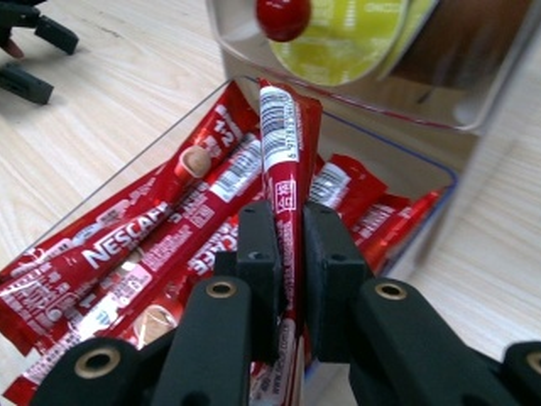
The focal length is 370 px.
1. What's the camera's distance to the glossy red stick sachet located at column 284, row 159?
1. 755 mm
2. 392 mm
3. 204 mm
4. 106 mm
4
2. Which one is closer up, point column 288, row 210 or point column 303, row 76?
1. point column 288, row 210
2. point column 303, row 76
1
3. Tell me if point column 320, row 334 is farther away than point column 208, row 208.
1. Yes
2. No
2
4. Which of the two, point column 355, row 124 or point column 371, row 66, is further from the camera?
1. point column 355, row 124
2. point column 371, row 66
1
